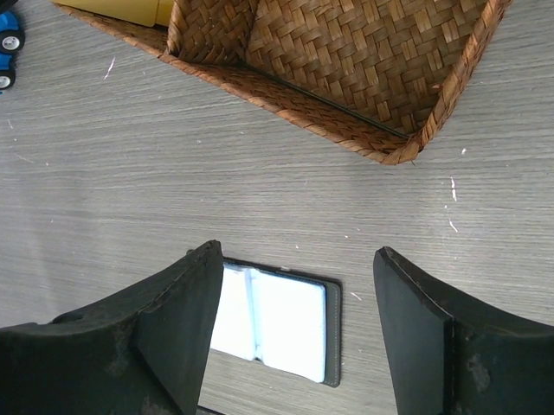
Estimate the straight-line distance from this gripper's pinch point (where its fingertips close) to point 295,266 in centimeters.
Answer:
17.0

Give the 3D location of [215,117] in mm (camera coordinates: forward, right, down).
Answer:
(311, -49, -74)

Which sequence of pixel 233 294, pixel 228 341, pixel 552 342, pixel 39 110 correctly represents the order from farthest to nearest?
pixel 39 110 > pixel 228 341 > pixel 233 294 > pixel 552 342

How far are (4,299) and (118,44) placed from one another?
47.3cm

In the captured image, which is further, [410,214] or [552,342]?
[410,214]

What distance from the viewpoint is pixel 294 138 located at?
28.2cm

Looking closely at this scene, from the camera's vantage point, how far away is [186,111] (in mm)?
324

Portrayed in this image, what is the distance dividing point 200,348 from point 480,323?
8.3cm

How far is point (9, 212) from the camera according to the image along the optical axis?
512mm

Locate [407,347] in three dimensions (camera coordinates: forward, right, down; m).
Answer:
(0.098, 0.035, 0.038)

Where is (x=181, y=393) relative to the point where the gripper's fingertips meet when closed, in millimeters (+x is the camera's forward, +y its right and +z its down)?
(-48, -34, 33)

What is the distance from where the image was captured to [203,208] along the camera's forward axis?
1.137ft

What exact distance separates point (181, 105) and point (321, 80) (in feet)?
0.430

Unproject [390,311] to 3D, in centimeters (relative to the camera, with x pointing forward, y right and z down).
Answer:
(11.6, 3.6, 3.3)

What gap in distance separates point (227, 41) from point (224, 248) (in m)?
0.177

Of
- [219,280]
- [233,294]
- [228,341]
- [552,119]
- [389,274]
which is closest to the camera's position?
[389,274]

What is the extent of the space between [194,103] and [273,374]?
0.265m

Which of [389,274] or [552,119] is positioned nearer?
[389,274]

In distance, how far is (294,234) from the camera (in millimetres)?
307

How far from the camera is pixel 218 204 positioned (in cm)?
33.7

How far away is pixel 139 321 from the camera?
76 millimetres

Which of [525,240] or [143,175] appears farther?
[143,175]

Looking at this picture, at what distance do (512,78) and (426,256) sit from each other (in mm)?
125

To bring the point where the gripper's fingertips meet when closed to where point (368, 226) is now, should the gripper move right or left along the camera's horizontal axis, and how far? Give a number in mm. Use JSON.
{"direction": "right", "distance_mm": 60}

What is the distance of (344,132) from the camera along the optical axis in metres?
0.193

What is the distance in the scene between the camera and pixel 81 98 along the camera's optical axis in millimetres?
381

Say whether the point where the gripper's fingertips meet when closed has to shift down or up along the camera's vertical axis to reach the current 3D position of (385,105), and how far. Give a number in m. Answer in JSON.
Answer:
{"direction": "up", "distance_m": 0.084}
